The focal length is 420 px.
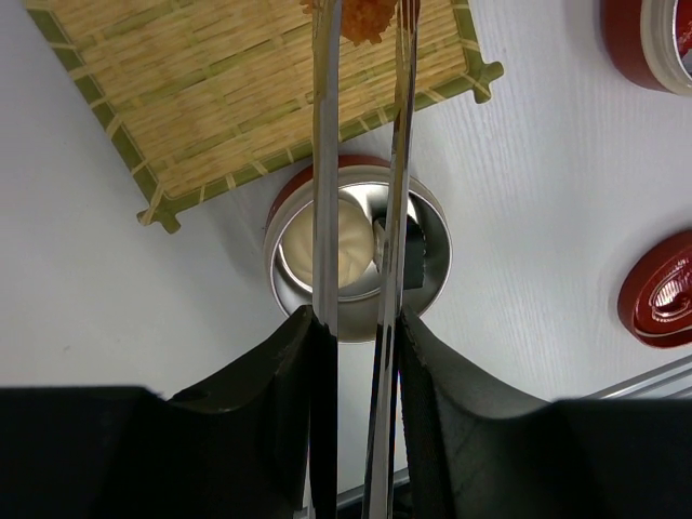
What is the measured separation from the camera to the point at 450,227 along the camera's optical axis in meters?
0.310

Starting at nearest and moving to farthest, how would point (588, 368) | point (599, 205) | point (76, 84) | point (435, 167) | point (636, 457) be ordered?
1. point (636, 457)
2. point (76, 84)
3. point (435, 167)
4. point (599, 205)
5. point (588, 368)

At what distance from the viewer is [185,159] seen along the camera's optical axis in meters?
0.242

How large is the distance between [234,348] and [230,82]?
19.2 cm

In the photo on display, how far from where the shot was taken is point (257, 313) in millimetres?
315

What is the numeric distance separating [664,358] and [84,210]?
53.0 cm

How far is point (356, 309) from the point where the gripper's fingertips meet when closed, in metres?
0.153

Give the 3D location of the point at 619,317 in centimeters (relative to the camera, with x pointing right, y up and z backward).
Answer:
(24.7, -5.3, -38.6)

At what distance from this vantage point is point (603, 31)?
0.262 m

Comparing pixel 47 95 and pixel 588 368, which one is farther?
pixel 588 368

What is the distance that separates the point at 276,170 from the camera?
25.5 cm

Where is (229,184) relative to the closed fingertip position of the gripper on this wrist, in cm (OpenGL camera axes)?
(-7.3, 6.4, -10.1)

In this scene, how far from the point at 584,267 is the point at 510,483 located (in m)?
0.370

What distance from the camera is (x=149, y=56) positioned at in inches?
8.72

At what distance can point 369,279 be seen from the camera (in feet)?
1.003

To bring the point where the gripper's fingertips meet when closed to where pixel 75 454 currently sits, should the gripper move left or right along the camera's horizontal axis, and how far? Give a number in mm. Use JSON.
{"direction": "left", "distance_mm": 22}

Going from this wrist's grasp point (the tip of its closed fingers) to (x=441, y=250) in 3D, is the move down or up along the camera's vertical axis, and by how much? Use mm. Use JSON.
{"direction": "up", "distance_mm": 25}

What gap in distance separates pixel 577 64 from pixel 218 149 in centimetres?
23.3

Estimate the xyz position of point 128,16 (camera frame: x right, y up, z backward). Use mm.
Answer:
(-113, 124, -212)

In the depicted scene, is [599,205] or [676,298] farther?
[676,298]

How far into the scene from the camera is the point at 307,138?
25.3 centimetres

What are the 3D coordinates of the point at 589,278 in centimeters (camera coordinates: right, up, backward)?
(20.3, -1.6, -35.8)

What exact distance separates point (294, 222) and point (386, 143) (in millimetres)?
80

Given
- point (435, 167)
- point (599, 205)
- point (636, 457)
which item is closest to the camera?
point (636, 457)

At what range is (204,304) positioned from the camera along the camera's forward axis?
0.996 feet

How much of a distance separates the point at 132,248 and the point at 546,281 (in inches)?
12.46

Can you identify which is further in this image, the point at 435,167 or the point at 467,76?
the point at 435,167
